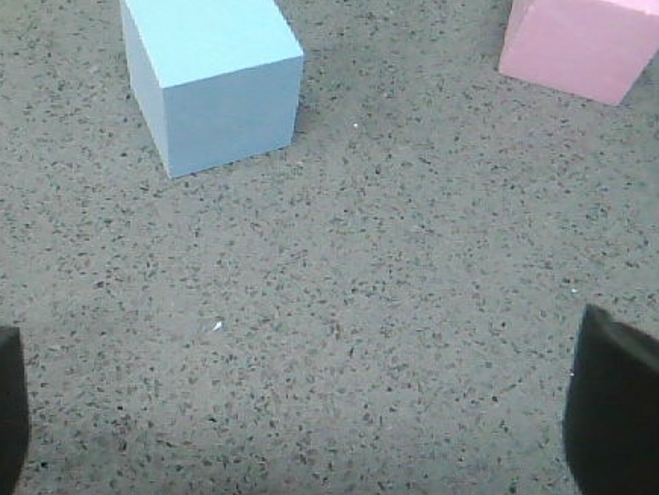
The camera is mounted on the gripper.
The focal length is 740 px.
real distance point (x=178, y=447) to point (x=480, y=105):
0.22 m
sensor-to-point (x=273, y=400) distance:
0.28 m
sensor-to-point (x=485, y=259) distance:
0.33 m
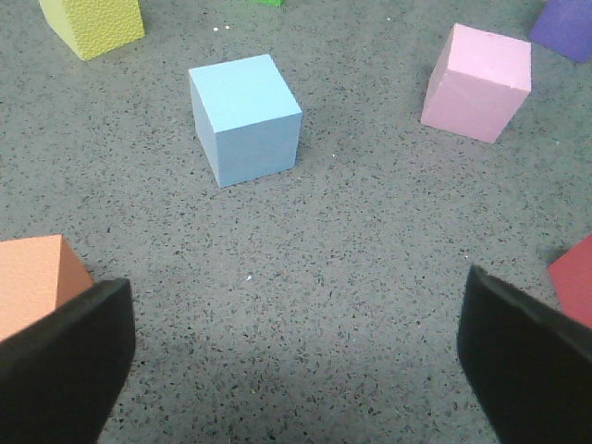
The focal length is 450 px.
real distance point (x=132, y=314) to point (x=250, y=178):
0.24 m
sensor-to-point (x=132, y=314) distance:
0.10 m
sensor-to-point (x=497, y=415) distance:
0.09 m
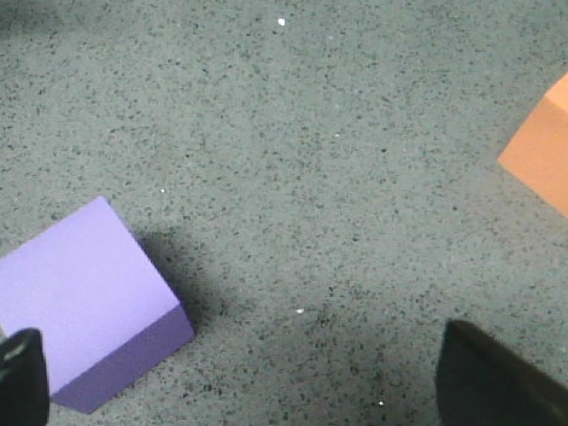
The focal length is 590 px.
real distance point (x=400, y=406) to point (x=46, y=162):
0.22 m
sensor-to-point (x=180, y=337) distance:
0.27 m
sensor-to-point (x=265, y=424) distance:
0.27 m
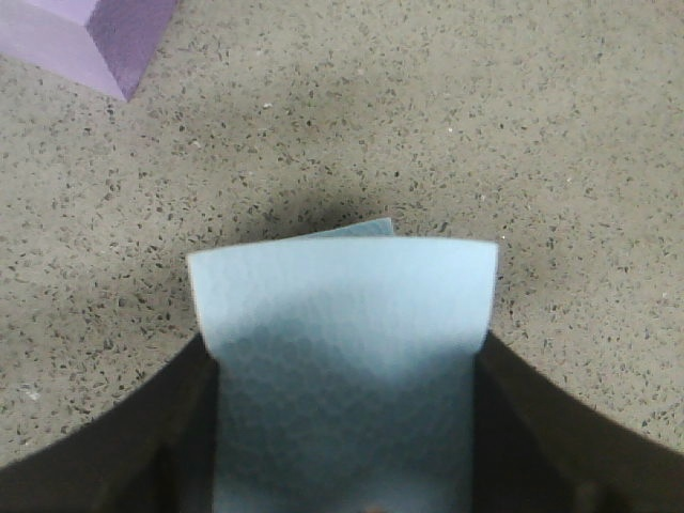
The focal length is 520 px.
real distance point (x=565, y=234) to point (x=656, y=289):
0.05 m
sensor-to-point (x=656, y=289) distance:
0.25 m
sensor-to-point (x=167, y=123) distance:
0.22 m
